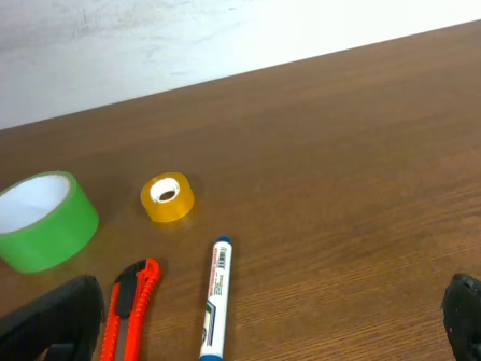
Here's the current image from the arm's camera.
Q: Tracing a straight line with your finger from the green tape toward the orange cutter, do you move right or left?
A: Right.
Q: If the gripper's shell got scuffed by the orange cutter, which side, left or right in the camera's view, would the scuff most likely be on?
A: Left.
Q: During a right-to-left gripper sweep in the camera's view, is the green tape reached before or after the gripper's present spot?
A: After.
